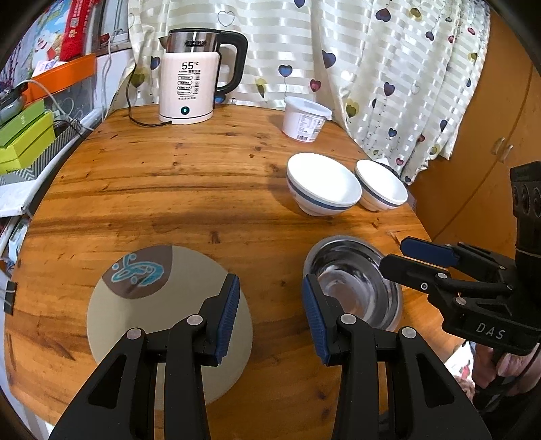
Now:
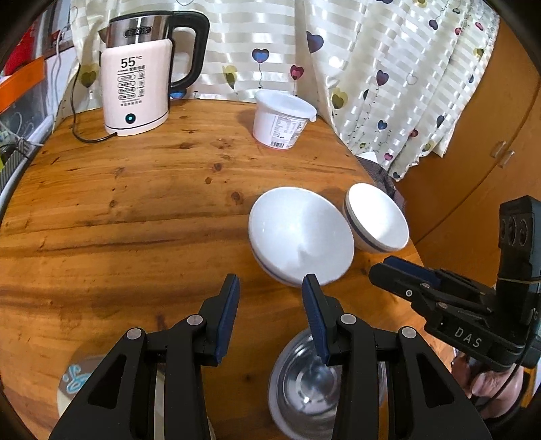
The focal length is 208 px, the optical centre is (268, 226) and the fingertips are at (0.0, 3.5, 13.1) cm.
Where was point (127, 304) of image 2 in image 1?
[186, 223]
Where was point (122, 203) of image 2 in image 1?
[184, 164]
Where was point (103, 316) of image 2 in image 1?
[162, 232]
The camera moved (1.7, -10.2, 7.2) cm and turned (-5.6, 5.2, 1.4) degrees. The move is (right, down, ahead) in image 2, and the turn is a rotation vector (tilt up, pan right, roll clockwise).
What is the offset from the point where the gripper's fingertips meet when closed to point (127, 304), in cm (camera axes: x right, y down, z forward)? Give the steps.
Match in image 1: (186, 223)
Lens distortion: too large to triangulate
Depth by eye: about 16.1 cm
Right of the camera: about -14.1 cm
Down from the camera: about 7.7 cm
Offset = (right, down, depth) - fingertips = (-14.1, 7.7, 16.1) - (0.0, 3.5, 13.1) = (-14.1, 4.2, 3.0) cm
Between the fingers? no
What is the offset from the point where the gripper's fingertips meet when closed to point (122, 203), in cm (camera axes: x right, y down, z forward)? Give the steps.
Match in image 1: (184, 164)
Lens distortion: too large to triangulate
Depth by eye: about 21.9 cm
Right of the camera: about -18.8 cm
Down from the camera: about -3.0 cm
Offset = (right, down, depth) - fingertips = (-18.8, -3.0, 21.9) - (0.0, 3.5, 13.1) = (-18.8, -6.5, 8.8) cm
Between the fingers? no
